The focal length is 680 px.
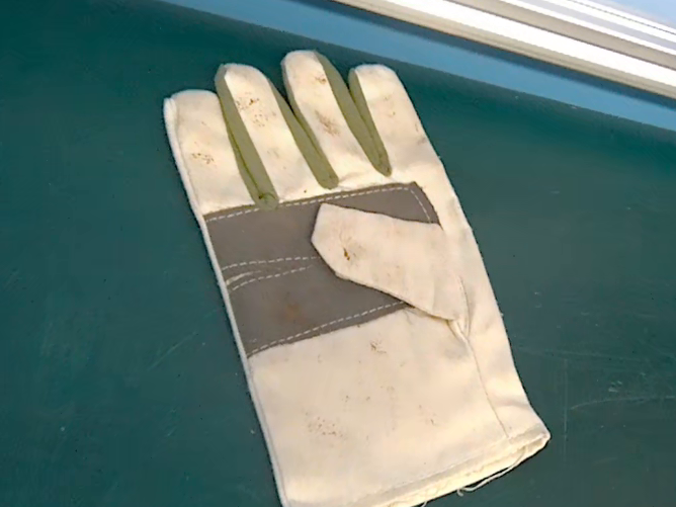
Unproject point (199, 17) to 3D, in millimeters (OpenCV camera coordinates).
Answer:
(-70, -124, 444)

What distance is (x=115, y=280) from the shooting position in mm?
350

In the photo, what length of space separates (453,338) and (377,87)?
157mm

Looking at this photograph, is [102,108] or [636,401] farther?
[102,108]

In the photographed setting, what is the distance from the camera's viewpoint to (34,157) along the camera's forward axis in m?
0.382

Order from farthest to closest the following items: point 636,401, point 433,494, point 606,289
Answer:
point 606,289 → point 636,401 → point 433,494

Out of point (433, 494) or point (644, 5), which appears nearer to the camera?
point (433, 494)

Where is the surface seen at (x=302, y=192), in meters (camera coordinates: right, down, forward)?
(-0.014, -0.028, 0.377)

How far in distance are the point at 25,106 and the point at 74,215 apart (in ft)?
0.214

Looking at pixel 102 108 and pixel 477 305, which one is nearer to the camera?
pixel 477 305

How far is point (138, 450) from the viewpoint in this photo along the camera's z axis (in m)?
0.310

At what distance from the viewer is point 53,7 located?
43.6 cm

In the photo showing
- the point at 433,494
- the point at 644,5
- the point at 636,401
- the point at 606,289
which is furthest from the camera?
the point at 644,5

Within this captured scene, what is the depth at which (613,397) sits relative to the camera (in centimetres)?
33.3

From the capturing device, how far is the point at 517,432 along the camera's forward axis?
316mm

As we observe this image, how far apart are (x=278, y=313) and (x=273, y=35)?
177 mm

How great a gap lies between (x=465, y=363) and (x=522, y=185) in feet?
0.401

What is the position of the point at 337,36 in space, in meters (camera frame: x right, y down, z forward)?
(0.005, -0.121, 0.444)

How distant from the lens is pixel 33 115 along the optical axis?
0.396 meters

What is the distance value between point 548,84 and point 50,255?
0.951 feet

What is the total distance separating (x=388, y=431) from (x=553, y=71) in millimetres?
247

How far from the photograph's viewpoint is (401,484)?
303 millimetres

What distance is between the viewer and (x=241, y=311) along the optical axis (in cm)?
34.2
